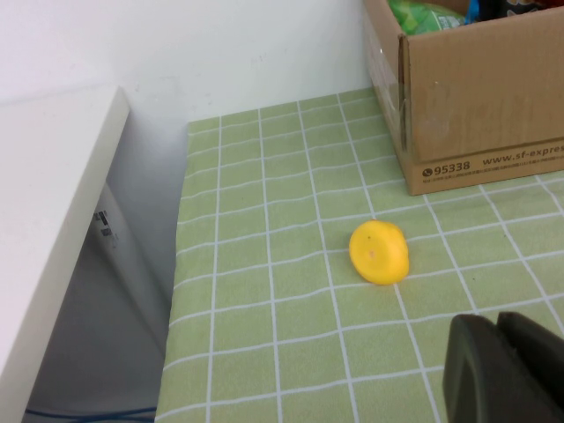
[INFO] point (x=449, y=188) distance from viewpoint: 19.2 inches
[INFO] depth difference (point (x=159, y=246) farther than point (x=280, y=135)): 8.4 inches
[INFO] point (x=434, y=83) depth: 16.4 inches
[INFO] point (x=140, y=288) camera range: 29.8 inches
